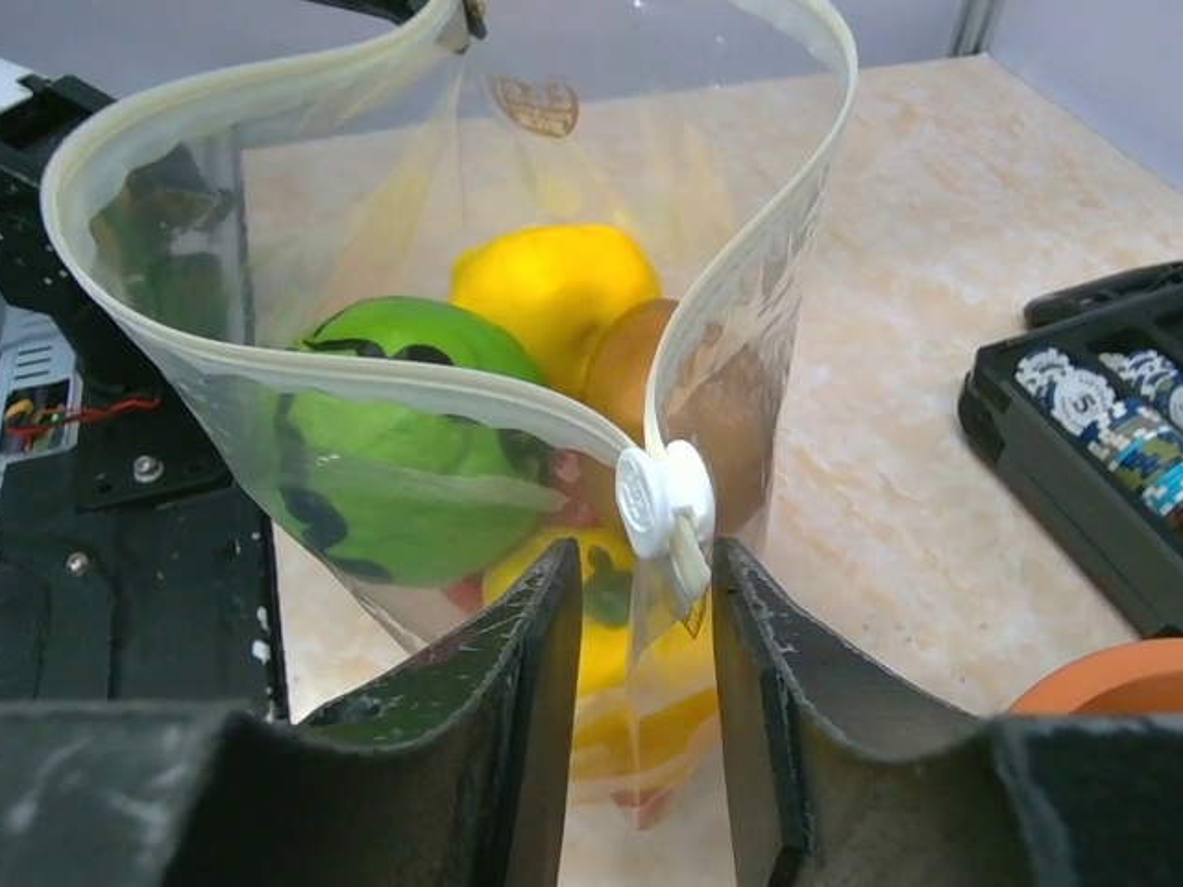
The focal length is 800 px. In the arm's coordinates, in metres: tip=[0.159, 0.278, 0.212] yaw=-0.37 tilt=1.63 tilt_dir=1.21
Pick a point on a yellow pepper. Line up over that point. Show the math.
Yellow pepper: at (551, 281)
Going straight down, the gripper lands at: (648, 559)
Offset right in the image ≈ -0.030 m
Offset up in the image ≈ 0.117 m
Image right, in the arm's axes = (cos(yaw), sin(yaw)) = (cos(-0.37), sin(-0.37)) = (0.932, -0.362)
Image up, in the arm's axes = (-sin(yaw), cos(yaw)) = (0.362, 0.932)
Move = offset right * image right + offset up * image up = -0.030 * (0.932, -0.362) + 0.117 * (0.362, 0.932) = (0.014, 0.120) m
New position = tip + move = (0.159, 0.278) + (0.014, 0.120) = (0.173, 0.398) m
Length of the move = sqrt(0.014^2 + 0.120^2) = 0.121 m
Lined up already (within 0.02 m)? 0.121 >= 0.02, so no
